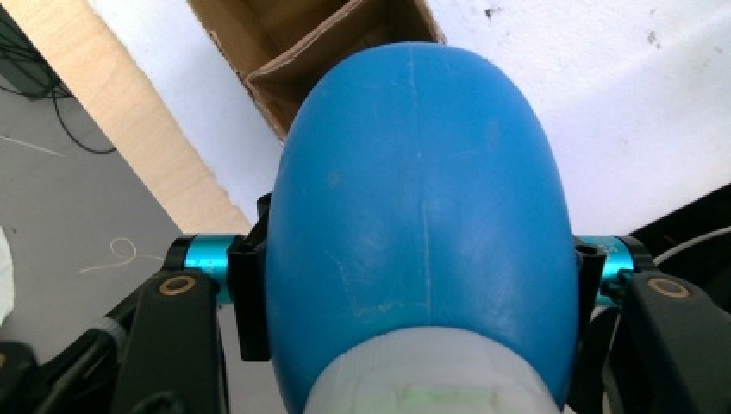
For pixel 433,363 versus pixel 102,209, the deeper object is pixel 102,209.
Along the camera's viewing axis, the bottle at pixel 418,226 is 7 centimeters out.
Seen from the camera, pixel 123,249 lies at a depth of 120 centimeters.
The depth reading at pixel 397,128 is 7 centimeters.
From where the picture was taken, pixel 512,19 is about 32 centimeters away.
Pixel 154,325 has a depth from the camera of 6 centimeters.
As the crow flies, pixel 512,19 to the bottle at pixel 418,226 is 33 centimeters.
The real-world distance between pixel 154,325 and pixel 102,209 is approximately 136 centimeters.
